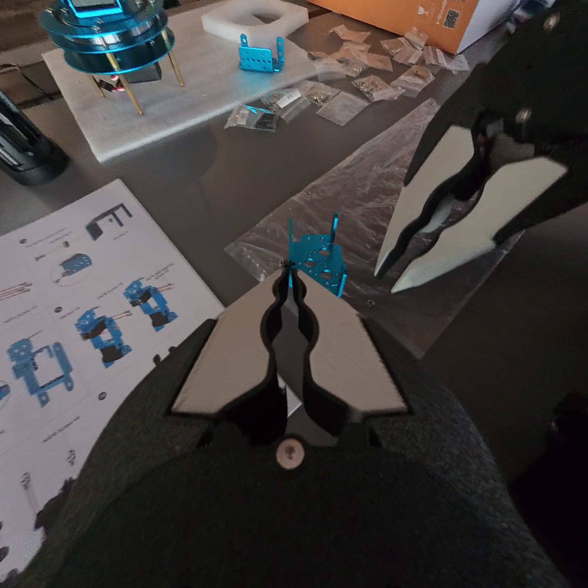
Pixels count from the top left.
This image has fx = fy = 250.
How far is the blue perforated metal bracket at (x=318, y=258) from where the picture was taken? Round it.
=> 17cm
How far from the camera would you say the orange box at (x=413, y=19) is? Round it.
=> 34cm
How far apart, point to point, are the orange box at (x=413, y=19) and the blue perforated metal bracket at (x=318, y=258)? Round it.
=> 43cm
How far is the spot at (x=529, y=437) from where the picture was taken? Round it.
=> 16cm
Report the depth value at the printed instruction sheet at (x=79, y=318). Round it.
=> 19cm
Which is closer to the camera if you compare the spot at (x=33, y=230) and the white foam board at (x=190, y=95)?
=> the spot at (x=33, y=230)
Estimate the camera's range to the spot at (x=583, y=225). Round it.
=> 22cm
